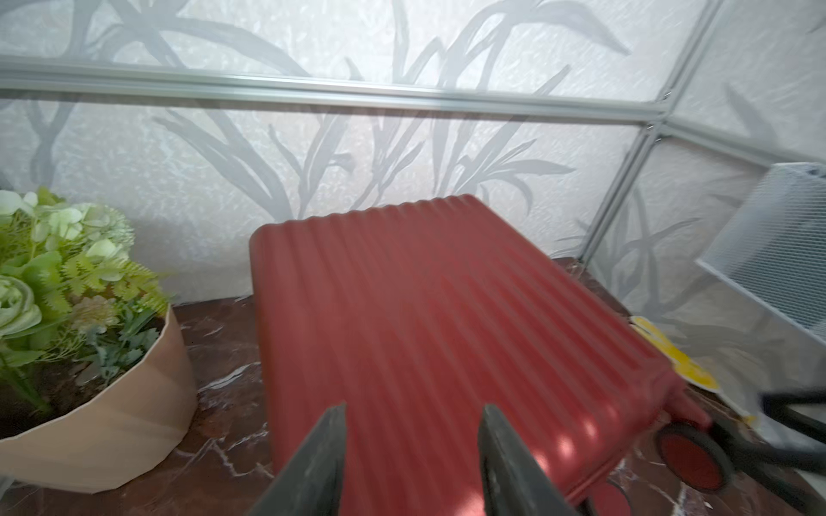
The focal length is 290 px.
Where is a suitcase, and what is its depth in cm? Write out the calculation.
Pixel: (420, 317)
Opposite edges: (263, 379), (640, 336)
Apparent span = sqrt((640 - 263)^2 + (379 - 336)^2) = 379 px
Real span: about 38.6 cm
Depth = focal length * real span / apparent span = 290 * 38.6 / 379 = 29.5 cm
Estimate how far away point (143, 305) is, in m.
0.345
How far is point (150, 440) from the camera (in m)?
0.350
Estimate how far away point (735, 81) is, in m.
0.537
